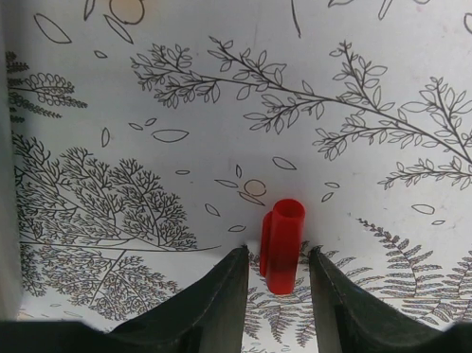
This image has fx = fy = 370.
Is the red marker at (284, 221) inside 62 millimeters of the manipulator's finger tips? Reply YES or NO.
YES.
